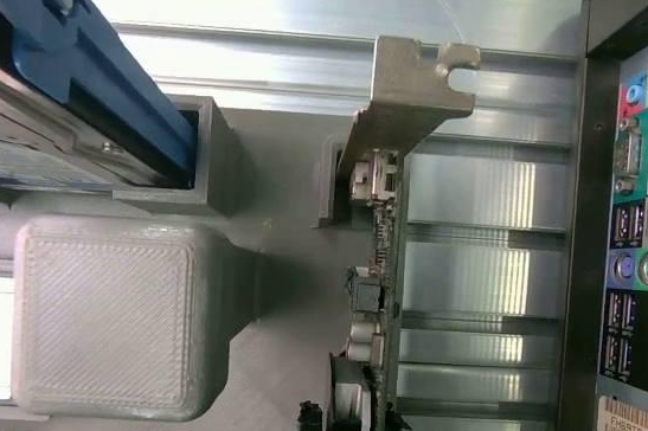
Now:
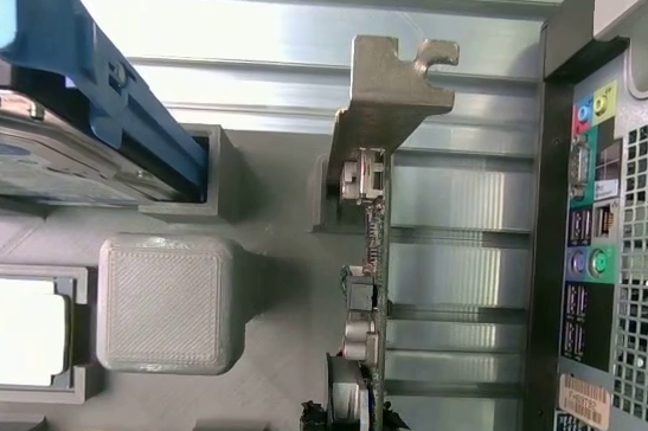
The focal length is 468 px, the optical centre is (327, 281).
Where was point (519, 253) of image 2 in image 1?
[552, 256]
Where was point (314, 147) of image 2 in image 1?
[323, 130]
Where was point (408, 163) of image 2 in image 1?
[426, 151]
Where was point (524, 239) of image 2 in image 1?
[558, 240]
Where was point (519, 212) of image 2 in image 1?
[552, 209]
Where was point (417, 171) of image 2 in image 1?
[436, 160]
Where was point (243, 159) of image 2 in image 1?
[240, 142]
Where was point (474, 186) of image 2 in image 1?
[500, 178]
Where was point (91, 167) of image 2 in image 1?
[41, 134]
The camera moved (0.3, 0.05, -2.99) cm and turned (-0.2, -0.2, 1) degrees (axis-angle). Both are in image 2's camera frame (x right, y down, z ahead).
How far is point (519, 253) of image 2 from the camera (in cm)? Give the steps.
In image 1: (552, 256)
Lens distortion: small
Without the rotation = (552, 256) rotated by (0.2, 0.2, -1) degrees = (554, 250)
Parallax in x = 554 − 519 = 35 px
Pixels from centre = 554 − 327 = 227 px
Depth = (focal length × move right − pixels from centre × move ahead) / parallax = (468 × 0.3 − 227 × (-2.99)) / 35 = (140.4 − (-678.73)) / 35 = 819.13 / 35 = 23.4 cm
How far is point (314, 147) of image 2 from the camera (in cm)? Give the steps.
In image 1: (323, 130)
Lens distortion: small
Without the rotation = (323, 130) rotated by (0.2, 0.2, -1) degrees = (322, 128)
Parallax in y = 128 − 147 = -19 px
Pixels from centre = 128 − 281 = -153 px
Depth = (focal length × move down − pixels from centre × move ahead) / parallax = (468 × 0.05 − (-153) × (-2.99)) / (-19) = (23.4 − 457.47) / (-19) = -434.07 / (-19) = 22.8 cm
